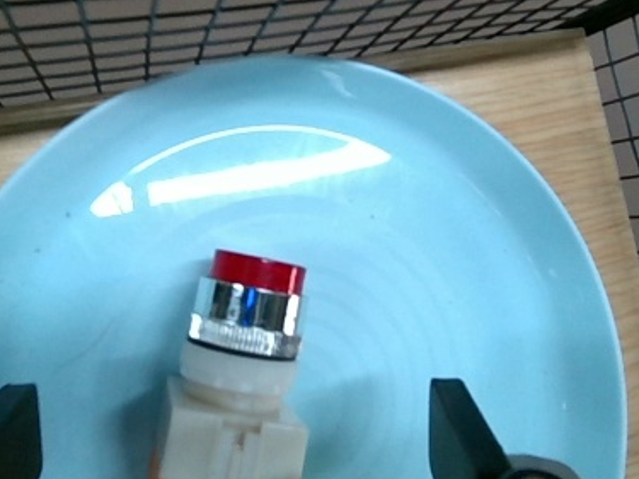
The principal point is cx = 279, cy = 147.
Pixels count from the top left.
hey, could you tell me where the red button is compared to the gripper's fingertips? i'd like x, y, z in inches, with the camera's axes being x right, y down, z forward. (0.2, -1.3, -0.5)
